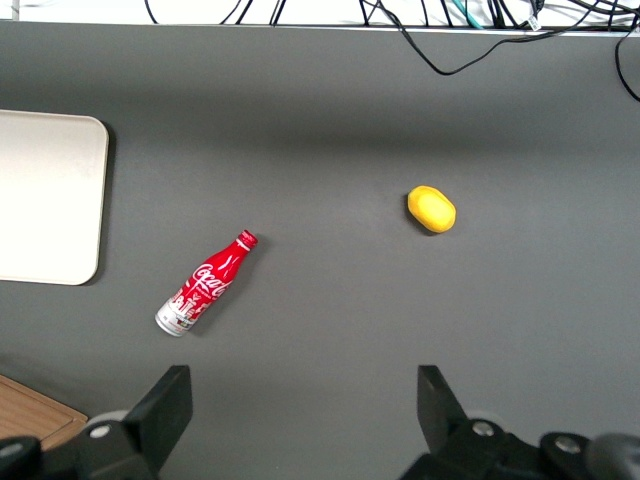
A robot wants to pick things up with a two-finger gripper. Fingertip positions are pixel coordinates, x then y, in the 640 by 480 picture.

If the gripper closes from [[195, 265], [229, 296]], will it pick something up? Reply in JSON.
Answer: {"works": true}

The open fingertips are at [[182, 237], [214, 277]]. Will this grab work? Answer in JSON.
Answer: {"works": false, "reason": "finger_hits_object"}

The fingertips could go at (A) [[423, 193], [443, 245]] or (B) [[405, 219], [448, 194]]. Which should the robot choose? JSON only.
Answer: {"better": "B", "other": "finger_hits_object"}

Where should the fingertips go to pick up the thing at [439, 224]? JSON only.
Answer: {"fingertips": [[413, 226], [445, 192]]}

